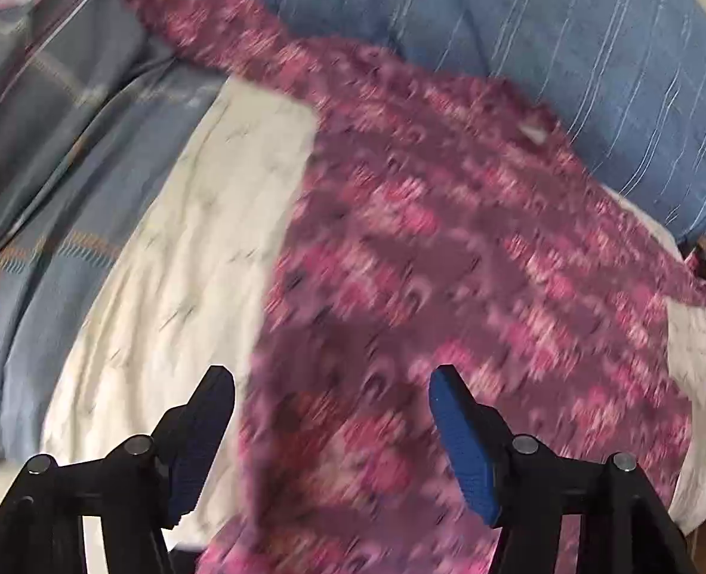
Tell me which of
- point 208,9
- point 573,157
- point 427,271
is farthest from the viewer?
point 573,157

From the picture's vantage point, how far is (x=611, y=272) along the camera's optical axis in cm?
29.0

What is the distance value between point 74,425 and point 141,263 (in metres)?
0.092

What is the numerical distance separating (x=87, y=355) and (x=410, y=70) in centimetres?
39.3

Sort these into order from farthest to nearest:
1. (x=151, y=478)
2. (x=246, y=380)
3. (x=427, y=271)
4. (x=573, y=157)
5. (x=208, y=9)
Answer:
(x=573, y=157), (x=208, y=9), (x=427, y=271), (x=246, y=380), (x=151, y=478)

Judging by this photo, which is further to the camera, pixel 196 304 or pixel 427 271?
pixel 427 271

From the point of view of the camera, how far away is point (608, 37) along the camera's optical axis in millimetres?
307

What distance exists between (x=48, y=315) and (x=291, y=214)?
15.2 centimetres

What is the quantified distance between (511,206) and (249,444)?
0.259m

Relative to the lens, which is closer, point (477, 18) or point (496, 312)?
point (496, 312)

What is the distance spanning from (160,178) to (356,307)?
0.480 feet

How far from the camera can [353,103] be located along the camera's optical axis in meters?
0.286

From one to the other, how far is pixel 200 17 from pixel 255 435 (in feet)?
1.280

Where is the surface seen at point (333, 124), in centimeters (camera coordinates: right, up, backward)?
(-1.4, 12.4, -26.3)

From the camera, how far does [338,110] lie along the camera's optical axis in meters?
0.275

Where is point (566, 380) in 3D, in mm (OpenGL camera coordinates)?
(141, -61, -208)

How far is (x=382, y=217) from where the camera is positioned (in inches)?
8.84

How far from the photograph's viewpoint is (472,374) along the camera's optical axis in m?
0.189

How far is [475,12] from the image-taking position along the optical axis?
317mm

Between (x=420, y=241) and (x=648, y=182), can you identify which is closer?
(x=420, y=241)

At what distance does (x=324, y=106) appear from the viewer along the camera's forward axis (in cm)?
27.4

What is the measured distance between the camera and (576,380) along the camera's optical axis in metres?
0.210

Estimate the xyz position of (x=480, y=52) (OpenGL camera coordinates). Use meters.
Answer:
(0.153, 0.275, -0.349)
